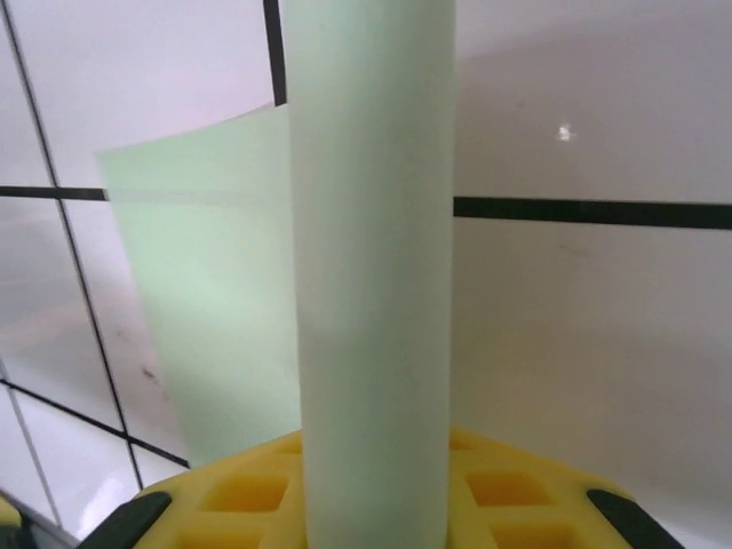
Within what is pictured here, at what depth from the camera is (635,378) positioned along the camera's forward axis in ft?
0.263

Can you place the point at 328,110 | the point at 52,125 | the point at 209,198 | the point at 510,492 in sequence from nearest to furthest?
the point at 328,110 < the point at 510,492 < the point at 209,198 < the point at 52,125

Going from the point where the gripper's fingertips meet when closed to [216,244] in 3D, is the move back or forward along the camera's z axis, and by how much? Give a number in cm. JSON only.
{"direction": "forward", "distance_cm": 2.9}

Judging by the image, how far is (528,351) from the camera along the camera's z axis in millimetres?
88

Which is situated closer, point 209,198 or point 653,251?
point 653,251

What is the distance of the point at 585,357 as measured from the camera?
0.273 feet

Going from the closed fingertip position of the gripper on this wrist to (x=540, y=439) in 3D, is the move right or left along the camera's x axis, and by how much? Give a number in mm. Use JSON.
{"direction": "right", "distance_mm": 34}

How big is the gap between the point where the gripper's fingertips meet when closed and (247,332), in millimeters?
53

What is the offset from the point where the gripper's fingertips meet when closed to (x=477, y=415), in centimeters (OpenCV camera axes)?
(2.3, -0.4, 0.6)

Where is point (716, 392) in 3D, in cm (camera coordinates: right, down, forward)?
(5.9, 1.9, 7.5)

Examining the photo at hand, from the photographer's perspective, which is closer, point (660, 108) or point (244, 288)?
point (660, 108)

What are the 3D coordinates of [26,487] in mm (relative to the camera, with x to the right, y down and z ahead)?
(-206, 127, 272)

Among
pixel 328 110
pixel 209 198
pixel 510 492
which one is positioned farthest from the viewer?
pixel 209 198

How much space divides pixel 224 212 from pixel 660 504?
0.115 m

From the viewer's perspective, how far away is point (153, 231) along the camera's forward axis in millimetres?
133

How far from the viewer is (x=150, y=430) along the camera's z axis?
0.174 m

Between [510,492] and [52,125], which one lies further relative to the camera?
[52,125]

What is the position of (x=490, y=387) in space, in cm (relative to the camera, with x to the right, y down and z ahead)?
(2.6, 2.3, 9.5)

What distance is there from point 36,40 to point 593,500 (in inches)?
6.93

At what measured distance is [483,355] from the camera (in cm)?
9.3

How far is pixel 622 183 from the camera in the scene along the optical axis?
0.071 m

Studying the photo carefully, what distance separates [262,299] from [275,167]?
0.035m

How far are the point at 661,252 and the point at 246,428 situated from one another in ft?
0.400

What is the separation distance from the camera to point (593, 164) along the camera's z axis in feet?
0.238

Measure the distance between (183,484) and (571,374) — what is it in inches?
2.75

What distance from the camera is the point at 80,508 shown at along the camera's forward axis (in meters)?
0.240
